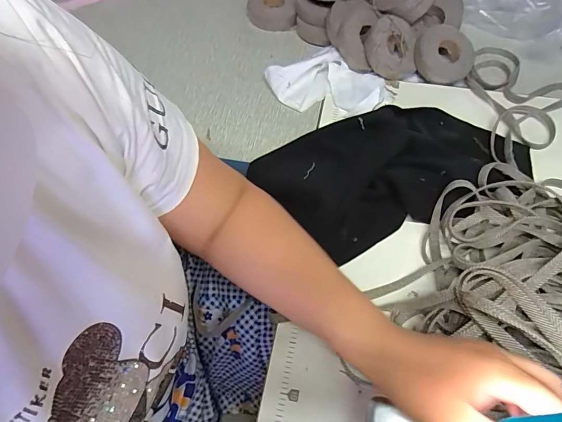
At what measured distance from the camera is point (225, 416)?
22.27 inches

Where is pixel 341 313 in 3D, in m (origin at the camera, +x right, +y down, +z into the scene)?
(0.049, 0.081, 0.297)

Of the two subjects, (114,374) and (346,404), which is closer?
(114,374)

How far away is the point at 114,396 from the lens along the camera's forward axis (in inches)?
11.26

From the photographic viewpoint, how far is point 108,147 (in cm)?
24.5

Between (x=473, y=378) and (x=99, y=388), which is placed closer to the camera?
(x=473, y=378)

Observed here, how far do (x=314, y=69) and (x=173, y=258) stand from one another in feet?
1.28

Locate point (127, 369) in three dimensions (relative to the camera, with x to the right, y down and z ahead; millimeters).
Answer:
(-113, 118, 292)

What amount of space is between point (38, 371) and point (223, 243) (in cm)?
16.1

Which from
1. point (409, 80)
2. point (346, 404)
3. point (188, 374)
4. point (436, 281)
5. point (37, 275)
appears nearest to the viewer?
point (37, 275)

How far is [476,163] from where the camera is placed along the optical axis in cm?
45.4

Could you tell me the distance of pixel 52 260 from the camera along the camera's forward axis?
23.4 centimetres

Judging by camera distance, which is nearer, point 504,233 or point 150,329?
point 150,329

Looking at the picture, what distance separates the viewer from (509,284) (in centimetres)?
33.1

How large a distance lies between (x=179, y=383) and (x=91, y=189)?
31.3cm

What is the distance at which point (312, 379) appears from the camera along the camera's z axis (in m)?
0.39

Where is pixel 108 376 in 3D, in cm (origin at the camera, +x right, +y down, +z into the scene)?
(-12.1, 11.7, 28.1)

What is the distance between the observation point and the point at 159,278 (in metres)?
0.31

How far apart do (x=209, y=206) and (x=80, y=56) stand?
0.541ft

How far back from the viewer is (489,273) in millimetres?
339

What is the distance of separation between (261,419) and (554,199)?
0.41m

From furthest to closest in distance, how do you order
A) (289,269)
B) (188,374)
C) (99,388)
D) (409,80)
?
(409,80), (188,374), (289,269), (99,388)

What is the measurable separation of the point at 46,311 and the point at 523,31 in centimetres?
74.7
